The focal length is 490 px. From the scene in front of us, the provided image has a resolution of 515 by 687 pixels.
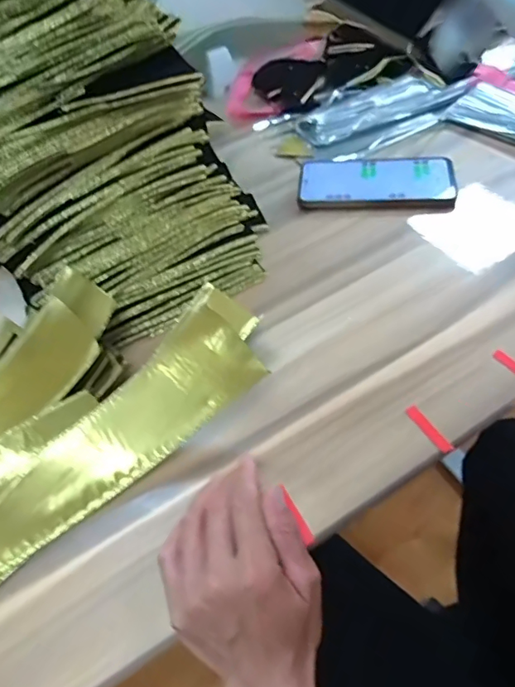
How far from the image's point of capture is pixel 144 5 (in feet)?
1.304

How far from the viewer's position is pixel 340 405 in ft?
1.306

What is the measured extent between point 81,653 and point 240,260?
335 mm

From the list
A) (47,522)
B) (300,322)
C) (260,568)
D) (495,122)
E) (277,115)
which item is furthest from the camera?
(277,115)

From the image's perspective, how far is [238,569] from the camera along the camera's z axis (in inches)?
10.91

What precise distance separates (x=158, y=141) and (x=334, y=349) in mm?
244

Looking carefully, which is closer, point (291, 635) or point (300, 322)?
point (291, 635)

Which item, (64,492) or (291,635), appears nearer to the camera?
(291,635)

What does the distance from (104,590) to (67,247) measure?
0.279 meters

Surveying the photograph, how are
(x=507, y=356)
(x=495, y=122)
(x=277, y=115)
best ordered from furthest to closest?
1. (x=277, y=115)
2. (x=495, y=122)
3. (x=507, y=356)

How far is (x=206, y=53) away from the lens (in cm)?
69.6

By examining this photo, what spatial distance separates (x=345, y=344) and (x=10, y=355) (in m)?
0.273

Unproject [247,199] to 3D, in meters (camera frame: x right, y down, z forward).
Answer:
(-0.011, -0.161, 0.550)

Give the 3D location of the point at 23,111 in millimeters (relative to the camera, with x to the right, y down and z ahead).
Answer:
(-173, -172, 365)

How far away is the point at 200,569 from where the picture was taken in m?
0.281

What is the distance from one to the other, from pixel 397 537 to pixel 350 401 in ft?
2.658

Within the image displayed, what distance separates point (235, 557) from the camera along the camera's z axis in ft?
0.923

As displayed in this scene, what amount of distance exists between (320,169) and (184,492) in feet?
1.260

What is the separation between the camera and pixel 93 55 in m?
0.383

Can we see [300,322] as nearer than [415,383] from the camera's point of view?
No

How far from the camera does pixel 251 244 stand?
0.479m

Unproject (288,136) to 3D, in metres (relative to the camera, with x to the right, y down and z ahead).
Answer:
(0.040, -0.266, 0.637)

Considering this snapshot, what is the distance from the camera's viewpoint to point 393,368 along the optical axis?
414 mm
